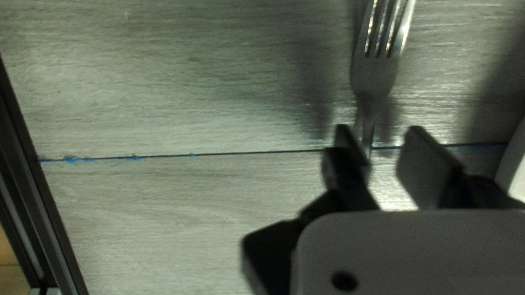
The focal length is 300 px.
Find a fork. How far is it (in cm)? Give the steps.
Location: (374, 76)
Edge pixels: (350, 67), (395, 79)
Size in the image = √((395 - 350)² + (79 - 67)²) = 47 px
Physical size ≈ 2.4 cm
Distance = focal length · physical size / size in the image = 300 · 2.4 / 47 = 15.3 cm
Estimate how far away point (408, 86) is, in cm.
15.4
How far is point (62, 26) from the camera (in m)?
0.145
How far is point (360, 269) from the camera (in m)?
0.069
